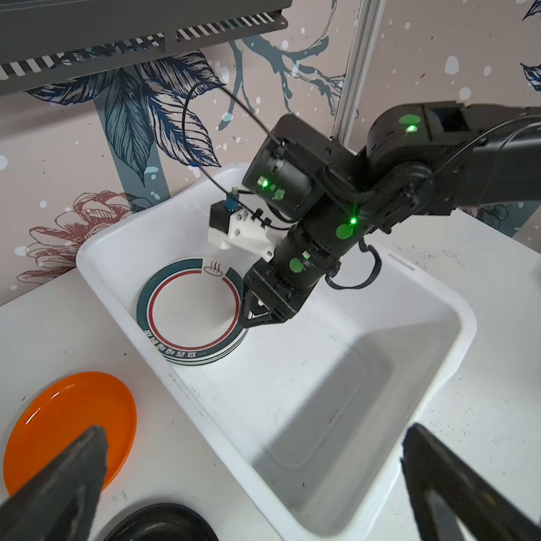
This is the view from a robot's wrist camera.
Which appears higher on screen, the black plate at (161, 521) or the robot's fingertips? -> the robot's fingertips
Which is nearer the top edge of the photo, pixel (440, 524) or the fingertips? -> the fingertips
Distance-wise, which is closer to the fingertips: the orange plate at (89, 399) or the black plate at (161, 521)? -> the black plate
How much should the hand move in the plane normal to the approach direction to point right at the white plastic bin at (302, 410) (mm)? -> right 71 mm / down 271 mm
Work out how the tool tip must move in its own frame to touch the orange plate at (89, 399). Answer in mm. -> left 220 mm / down 252 mm / forward 235 mm
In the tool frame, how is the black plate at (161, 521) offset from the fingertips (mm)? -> left 99 mm / down 297 mm / forward 120 mm
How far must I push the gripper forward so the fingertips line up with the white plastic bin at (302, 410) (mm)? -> about 231 mm
